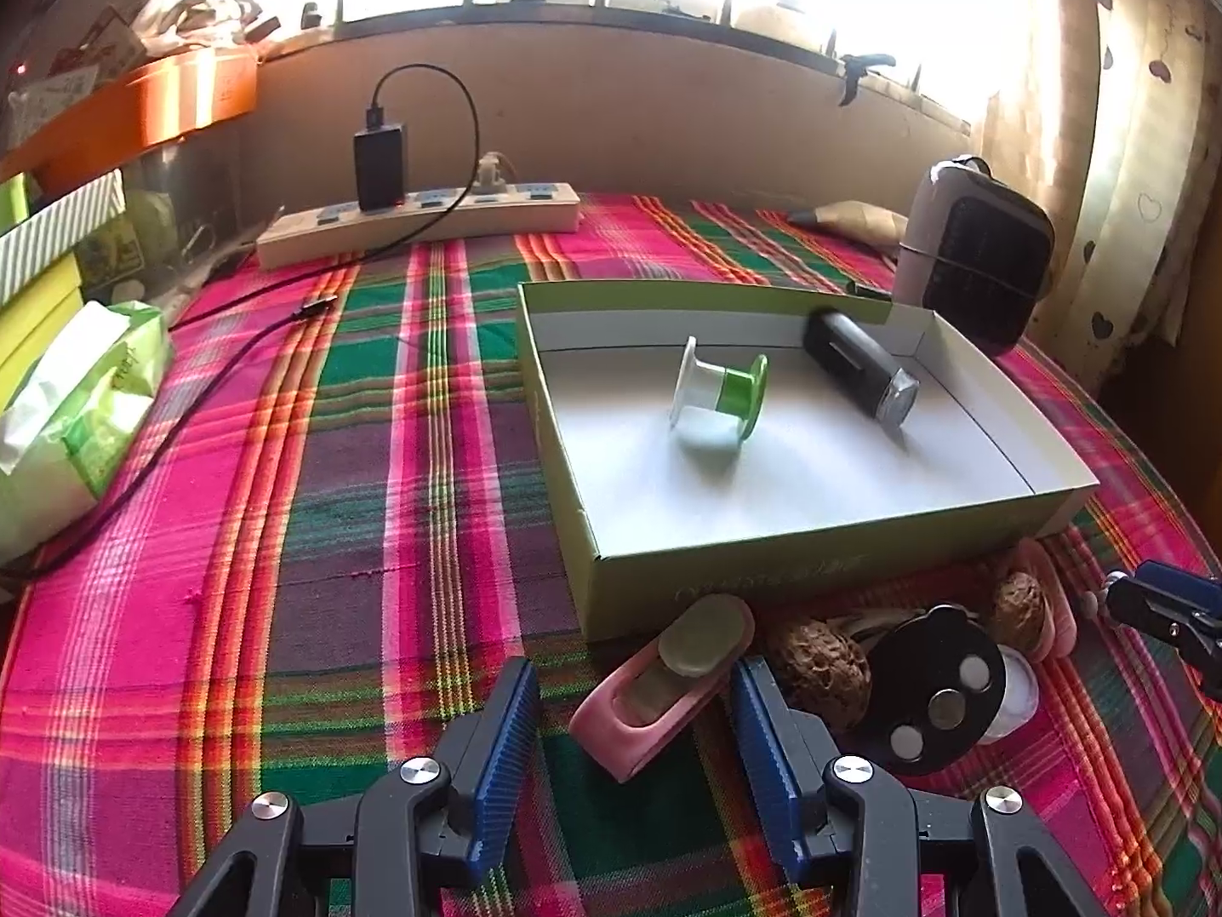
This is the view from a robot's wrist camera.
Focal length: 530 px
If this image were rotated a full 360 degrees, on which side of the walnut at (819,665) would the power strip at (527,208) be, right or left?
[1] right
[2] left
[2]
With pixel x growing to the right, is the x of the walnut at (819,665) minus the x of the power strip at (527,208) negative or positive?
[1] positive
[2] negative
[1]
